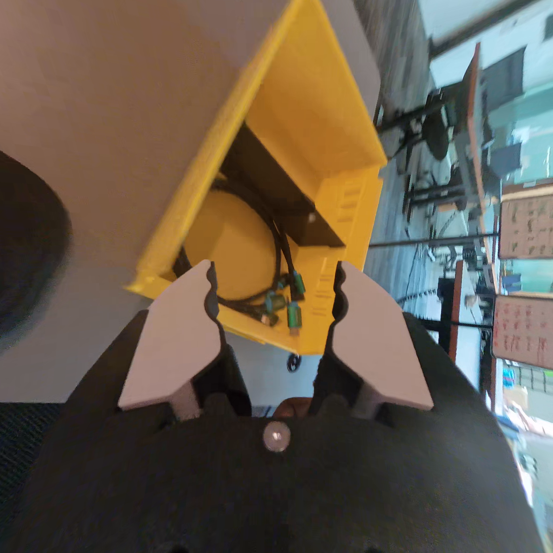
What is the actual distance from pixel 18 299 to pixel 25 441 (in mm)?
140

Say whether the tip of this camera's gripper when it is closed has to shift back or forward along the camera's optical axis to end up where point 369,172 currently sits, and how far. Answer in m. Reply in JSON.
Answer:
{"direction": "forward", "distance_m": 0.190}

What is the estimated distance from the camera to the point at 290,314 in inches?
11.31

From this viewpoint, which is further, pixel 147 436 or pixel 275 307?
pixel 275 307

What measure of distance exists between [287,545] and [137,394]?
47 mm

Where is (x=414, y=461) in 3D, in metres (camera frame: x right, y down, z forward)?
(0.028, 0.037, 0.046)

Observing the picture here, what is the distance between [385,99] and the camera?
7.959 ft

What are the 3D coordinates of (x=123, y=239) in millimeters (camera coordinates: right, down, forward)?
(-130, -32, 197)

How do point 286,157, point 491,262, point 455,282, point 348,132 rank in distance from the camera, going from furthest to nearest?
point 491,262 > point 455,282 > point 286,157 > point 348,132

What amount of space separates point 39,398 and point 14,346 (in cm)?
4.1

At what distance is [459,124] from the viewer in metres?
1.76

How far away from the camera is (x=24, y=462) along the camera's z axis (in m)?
0.19

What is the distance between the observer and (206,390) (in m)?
0.07

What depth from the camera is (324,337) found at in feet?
0.90

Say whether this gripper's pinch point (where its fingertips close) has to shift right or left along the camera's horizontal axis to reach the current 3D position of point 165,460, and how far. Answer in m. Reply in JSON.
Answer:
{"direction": "left", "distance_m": 0.022}

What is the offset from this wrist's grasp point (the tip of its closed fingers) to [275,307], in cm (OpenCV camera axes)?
(-0.1, 4.5, 13.0)

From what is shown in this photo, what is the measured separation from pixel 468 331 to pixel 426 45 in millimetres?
4385

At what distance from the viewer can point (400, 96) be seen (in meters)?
2.73

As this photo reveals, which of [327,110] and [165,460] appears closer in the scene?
[165,460]

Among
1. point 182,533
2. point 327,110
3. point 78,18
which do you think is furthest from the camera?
point 327,110

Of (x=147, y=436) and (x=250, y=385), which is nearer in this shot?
(x=147, y=436)

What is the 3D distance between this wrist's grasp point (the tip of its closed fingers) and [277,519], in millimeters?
116

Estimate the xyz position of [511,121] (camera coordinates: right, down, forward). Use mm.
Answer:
(3827, -2521, 3785)

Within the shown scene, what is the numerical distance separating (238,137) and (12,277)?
0.19 meters

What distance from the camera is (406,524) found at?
0.04 m

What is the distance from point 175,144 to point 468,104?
226.0 centimetres

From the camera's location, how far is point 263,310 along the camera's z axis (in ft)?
0.89
